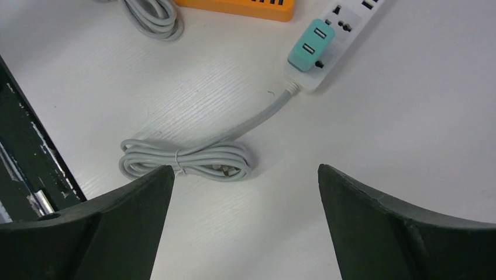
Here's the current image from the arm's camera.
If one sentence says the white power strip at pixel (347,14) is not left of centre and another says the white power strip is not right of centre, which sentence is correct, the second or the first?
The first.

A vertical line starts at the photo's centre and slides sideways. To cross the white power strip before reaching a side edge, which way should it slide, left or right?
Right.

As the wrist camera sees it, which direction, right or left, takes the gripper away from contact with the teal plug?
Left.

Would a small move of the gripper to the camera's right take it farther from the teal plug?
No.

